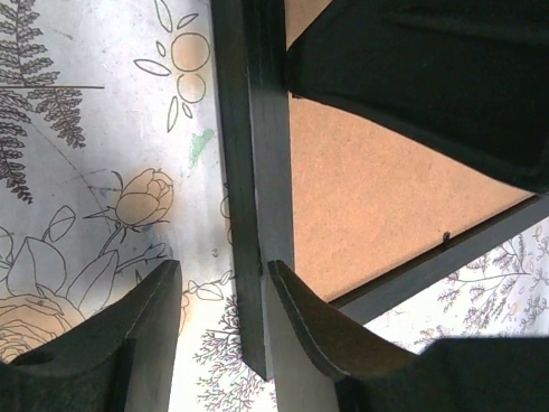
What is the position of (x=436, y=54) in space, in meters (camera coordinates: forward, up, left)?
(0.105, 0.032, -0.034)

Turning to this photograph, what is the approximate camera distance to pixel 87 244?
0.426 feet

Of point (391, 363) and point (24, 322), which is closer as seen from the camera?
point (391, 363)

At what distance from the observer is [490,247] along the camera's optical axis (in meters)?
0.267

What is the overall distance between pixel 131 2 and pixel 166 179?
1.94 inches

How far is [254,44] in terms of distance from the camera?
13.3cm

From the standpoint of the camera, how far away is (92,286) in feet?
0.439

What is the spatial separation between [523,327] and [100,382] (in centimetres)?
36.9

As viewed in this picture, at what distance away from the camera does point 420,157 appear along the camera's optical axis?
0.687 ft

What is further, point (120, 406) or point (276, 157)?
point (276, 157)

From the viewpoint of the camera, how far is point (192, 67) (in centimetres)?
13.8

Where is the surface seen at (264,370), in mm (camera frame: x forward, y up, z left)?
(176, -60, 4)

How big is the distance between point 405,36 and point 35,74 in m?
0.086

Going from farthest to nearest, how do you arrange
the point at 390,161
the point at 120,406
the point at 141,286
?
the point at 390,161, the point at 141,286, the point at 120,406

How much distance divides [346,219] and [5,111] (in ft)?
0.408

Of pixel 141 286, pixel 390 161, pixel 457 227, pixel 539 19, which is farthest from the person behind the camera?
pixel 457 227

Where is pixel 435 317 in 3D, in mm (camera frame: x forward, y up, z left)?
(270, -60, -87)

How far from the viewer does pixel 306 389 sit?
7.9 cm

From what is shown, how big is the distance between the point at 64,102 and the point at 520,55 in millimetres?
101

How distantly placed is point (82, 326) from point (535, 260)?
0.329m

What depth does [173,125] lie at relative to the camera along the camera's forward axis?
5.44 inches

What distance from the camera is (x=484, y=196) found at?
252mm

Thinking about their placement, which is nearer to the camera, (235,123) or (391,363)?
(391,363)
